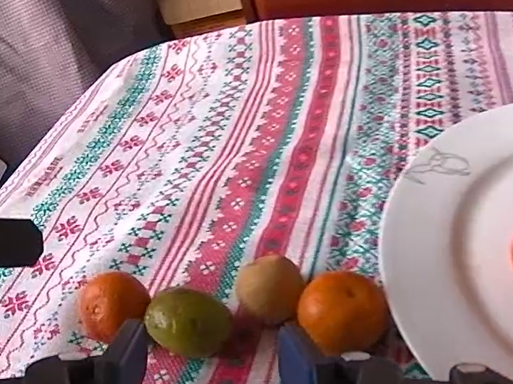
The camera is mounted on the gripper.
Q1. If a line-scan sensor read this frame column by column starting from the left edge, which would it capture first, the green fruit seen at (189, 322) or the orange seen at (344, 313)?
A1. The green fruit.

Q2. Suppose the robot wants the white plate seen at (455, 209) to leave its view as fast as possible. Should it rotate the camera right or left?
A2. Left.

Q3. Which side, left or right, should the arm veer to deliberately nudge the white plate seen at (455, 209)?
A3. Right.

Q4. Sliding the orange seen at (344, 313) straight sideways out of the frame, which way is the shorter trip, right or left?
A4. Right.

